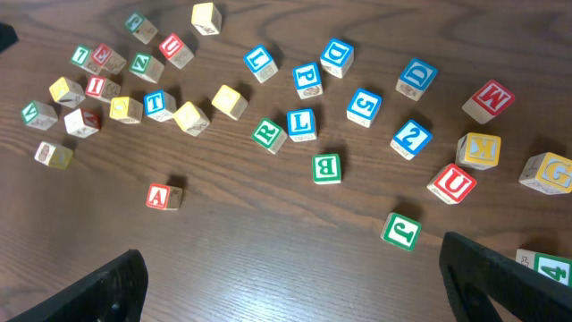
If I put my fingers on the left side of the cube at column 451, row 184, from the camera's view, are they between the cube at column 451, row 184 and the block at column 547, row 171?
no

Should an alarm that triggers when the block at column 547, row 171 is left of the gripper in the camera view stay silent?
yes

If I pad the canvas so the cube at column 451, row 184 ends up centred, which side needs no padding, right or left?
left

